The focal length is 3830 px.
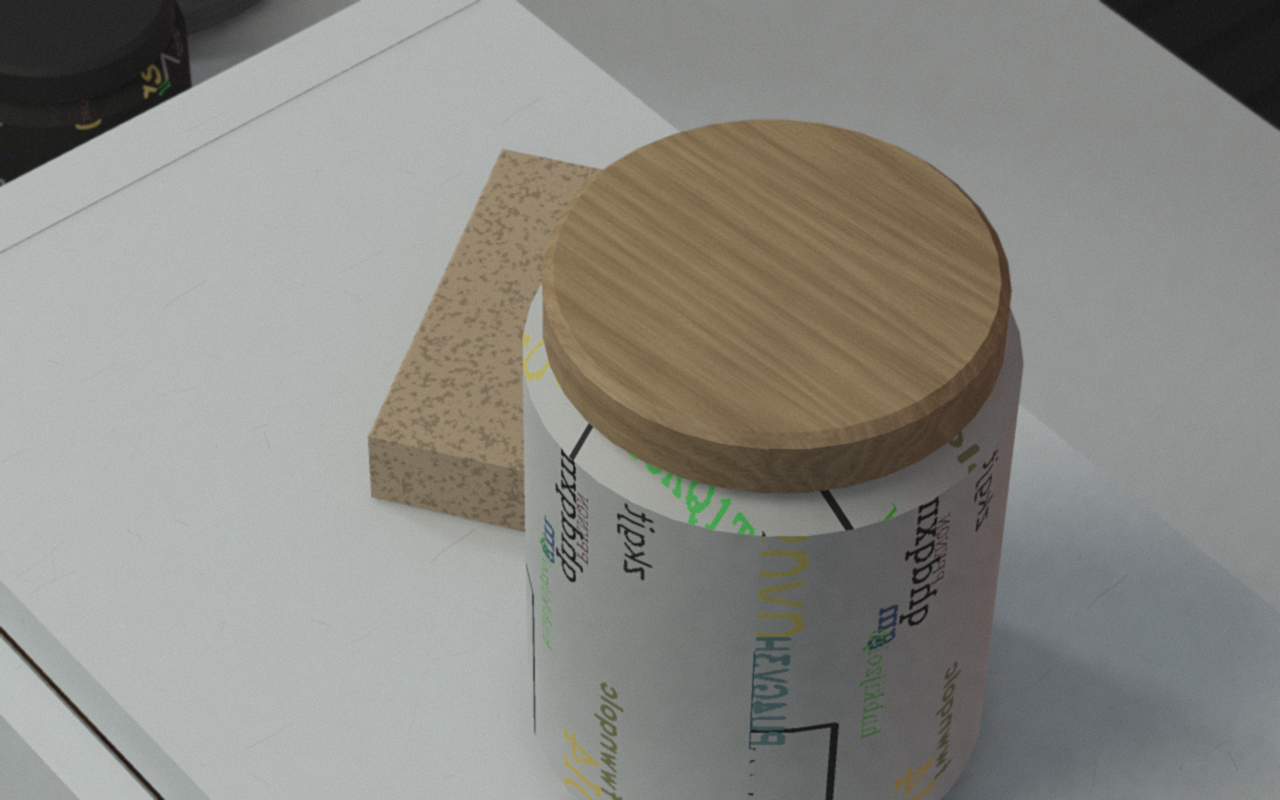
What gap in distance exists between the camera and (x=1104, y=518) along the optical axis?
0.795m

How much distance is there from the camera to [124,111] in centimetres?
120.3

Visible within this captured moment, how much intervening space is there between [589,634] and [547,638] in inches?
0.78

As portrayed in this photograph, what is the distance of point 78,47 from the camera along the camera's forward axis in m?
1.193

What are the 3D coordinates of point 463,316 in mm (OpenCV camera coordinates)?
(-37, -18, 805)

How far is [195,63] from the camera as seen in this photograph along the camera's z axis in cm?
139.0

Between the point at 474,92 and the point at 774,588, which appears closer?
the point at 774,588

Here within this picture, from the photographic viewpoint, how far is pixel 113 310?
834 millimetres

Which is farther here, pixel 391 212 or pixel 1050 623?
pixel 391 212

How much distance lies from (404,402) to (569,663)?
0.326 ft

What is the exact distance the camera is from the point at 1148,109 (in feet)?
4.522

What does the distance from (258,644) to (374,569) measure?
30 mm

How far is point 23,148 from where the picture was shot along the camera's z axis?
120.4 cm

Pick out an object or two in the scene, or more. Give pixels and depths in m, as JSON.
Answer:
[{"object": "jar", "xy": [766, 470], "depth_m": 0.649}]

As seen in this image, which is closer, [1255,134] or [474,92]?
[474,92]

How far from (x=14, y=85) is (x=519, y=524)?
45.3cm

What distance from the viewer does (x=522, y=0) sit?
1.416m

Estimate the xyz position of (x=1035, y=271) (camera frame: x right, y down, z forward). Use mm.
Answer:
(136, -44, 1320)
